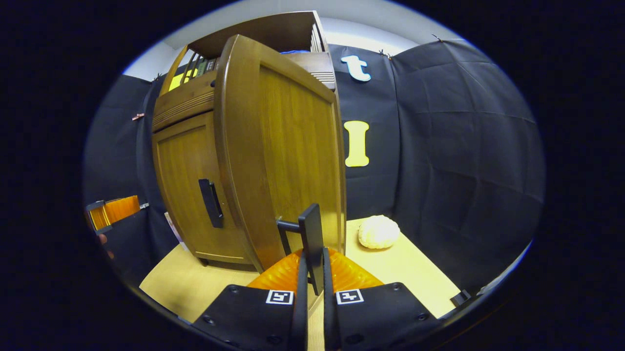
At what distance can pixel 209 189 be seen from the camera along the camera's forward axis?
0.295m

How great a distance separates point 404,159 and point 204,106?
1076 millimetres

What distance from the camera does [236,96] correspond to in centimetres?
8.9

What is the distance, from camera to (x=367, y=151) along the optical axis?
35.23 inches

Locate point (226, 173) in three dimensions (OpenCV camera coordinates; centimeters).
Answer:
(-6.2, -0.4, 9.9)

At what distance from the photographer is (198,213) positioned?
329mm

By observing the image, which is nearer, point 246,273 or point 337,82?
point 246,273

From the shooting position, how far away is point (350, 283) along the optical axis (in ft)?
0.249

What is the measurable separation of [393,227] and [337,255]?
0.510m

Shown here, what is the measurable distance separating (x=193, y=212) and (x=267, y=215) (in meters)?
0.353

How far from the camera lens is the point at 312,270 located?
0.393 ft

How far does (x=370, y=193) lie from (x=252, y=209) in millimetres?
962

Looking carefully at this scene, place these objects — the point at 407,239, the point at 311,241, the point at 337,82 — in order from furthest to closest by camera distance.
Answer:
the point at 337,82 > the point at 407,239 > the point at 311,241

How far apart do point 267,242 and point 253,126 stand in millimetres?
114

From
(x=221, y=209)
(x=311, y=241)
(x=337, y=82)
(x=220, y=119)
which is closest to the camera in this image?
(x=220, y=119)

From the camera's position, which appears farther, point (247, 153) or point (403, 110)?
point (403, 110)

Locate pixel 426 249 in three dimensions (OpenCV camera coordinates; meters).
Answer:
(0.753, 0.532, 0.748)

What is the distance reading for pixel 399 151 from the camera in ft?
3.036

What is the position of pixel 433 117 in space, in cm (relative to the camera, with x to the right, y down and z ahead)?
(67.9, -39.9, 62.3)

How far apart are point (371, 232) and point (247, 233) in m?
0.529

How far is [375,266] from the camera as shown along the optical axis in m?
0.438

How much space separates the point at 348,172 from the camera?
91.2 centimetres

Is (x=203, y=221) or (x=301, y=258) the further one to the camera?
(x=203, y=221)
